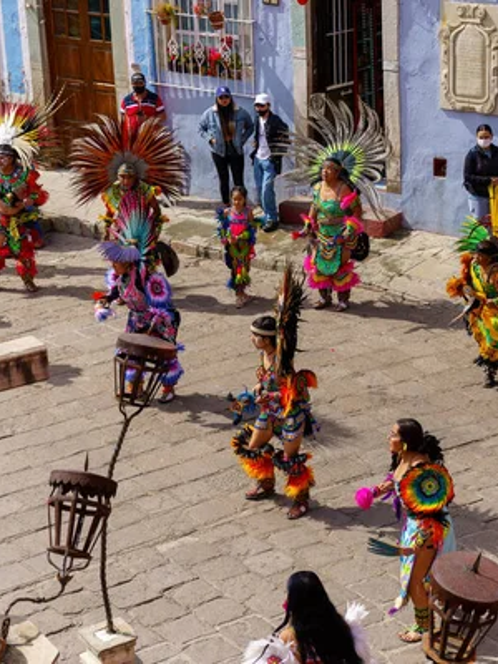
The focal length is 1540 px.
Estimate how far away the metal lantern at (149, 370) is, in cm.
684.0
